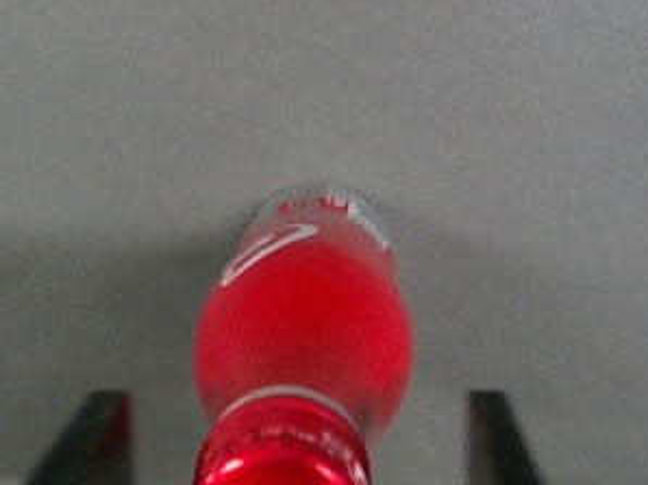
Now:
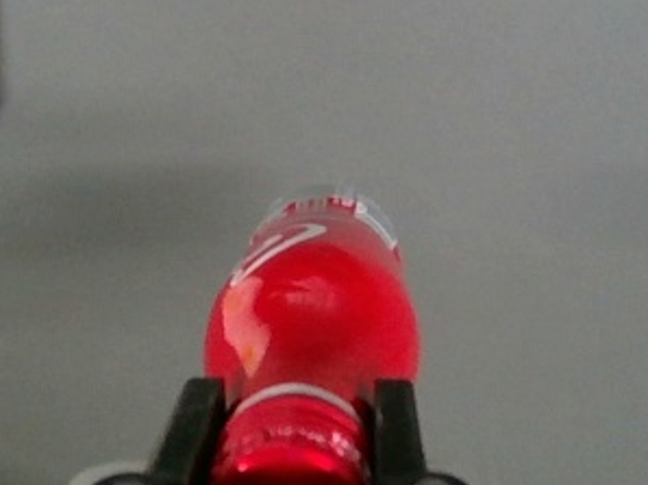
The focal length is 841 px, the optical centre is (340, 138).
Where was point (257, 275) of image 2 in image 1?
moved
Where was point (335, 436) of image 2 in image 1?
moved
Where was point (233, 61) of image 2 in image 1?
[216, 88]
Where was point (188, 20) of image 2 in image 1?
[136, 8]
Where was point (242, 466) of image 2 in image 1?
moved
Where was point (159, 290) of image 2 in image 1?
out of view
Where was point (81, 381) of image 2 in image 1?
out of view
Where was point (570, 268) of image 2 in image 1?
out of view
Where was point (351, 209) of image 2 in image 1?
moved
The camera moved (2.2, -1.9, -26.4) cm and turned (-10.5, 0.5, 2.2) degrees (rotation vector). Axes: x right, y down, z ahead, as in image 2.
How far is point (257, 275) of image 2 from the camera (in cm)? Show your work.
Same point in image 1: it moved, so can't triangulate
Depth by eye ≈ 18.8 cm
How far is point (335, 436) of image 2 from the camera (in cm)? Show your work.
Same point in image 1: it moved, so can't triangulate
Depth by eye ≈ 12.7 cm
